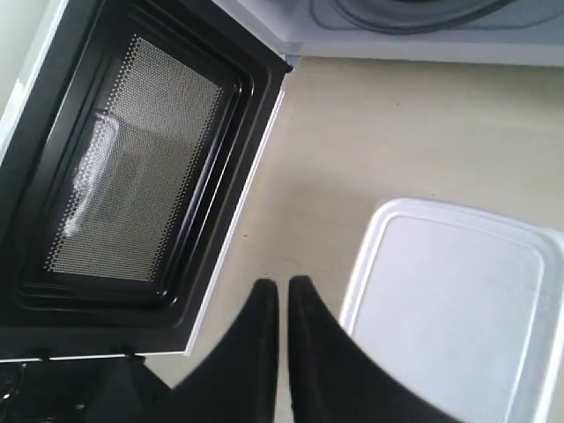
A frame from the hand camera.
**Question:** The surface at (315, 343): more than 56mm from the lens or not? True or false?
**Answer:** true

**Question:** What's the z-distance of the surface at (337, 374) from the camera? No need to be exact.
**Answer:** about 72mm

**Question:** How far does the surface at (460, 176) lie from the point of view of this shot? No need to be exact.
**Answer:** about 369mm

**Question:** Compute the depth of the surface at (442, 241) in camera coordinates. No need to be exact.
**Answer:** about 302mm

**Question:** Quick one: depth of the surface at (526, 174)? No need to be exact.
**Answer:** about 338mm

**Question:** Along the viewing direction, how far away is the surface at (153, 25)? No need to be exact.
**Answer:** about 379mm

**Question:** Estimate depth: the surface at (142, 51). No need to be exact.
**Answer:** about 379mm

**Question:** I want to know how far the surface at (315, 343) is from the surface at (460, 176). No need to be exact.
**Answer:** about 324mm

